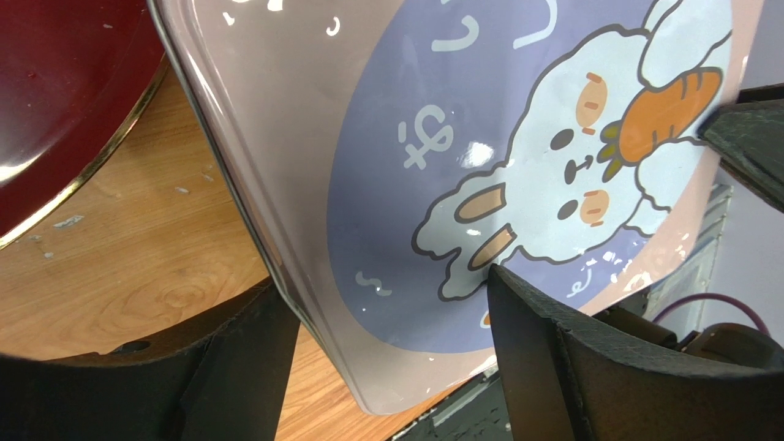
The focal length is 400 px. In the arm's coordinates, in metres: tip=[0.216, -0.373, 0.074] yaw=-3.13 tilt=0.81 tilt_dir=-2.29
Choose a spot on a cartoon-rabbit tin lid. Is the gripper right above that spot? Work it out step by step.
Cartoon-rabbit tin lid: pixel (453, 135)
Spot straight below the gripper: (395, 274)
Gap right in the picture ≈ -0.003 m
Gap up in the picture ≈ 0.054 m
Picture right, in the arm's axes = (cos(yaw), sin(yaw)) = (cos(-3.13), sin(-3.13)) = (-1.000, -0.012)
Picture up, in the arm's axes = (-sin(yaw), cos(yaw)) = (0.012, -1.000)
Move = gap right * picture right + gap up * picture up = -0.003 * (-1.000, -0.012) + 0.054 * (0.012, -1.000) = (0.004, -0.054) m
Goal = tip + move = (0.216, -0.373) + (0.004, -0.054) = (0.220, -0.427) m
Distance to move = sqrt(0.004^2 + (-0.054)^2) = 0.054 m
Lined up (within 0.02 m)? 0.054 >= 0.02, so no
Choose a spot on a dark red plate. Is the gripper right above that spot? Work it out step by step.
Dark red plate: pixel (80, 46)
Spot straight below the gripper: (395, 274)
Gap right in the picture ≈ -0.083 m
Gap up in the picture ≈ 0.078 m
Picture right, in the arm's axes = (cos(yaw), sin(yaw)) = (cos(-3.13), sin(-3.13)) = (-1.000, -0.012)
Picture up, in the arm's axes = (-sin(yaw), cos(yaw)) = (0.012, -1.000)
Move = gap right * picture right + gap up * picture up = -0.083 * (-1.000, -0.012) + 0.078 * (0.012, -1.000) = (0.084, -0.077) m
Goal = tip + move = (0.216, -0.373) + (0.084, -0.077) = (0.300, -0.450) m
Distance to move = sqrt(0.084^2 + (-0.077)^2) = 0.114 m
Lined up (within 0.02 m)? 0.114 >= 0.02, so no
